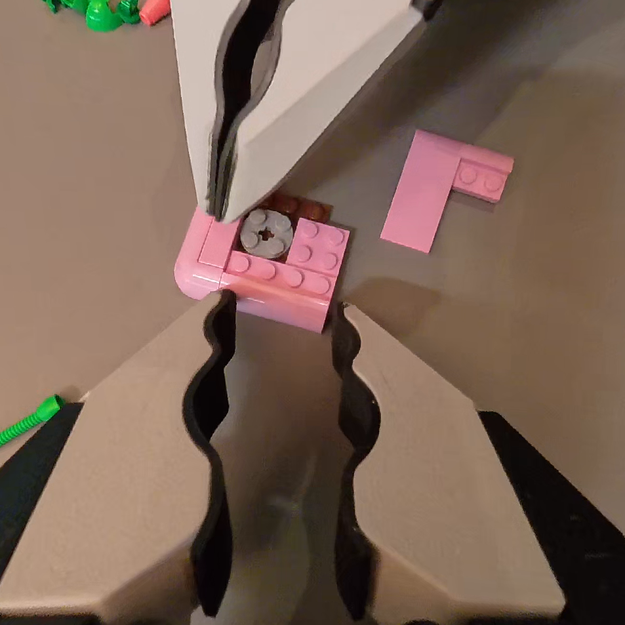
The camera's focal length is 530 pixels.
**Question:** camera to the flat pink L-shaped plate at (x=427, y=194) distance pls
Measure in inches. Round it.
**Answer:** 7 inches or so.

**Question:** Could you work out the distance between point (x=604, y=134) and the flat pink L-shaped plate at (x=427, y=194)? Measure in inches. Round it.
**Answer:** I get 3 inches.

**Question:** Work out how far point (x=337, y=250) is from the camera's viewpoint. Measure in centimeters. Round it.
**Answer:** About 16 centimeters.

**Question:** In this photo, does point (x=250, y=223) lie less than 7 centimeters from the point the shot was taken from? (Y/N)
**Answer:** N.

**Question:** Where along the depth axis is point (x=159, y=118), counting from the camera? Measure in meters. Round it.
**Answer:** It's 0.18 meters away.

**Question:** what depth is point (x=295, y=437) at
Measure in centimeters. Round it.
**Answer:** I'd say 15 centimeters.

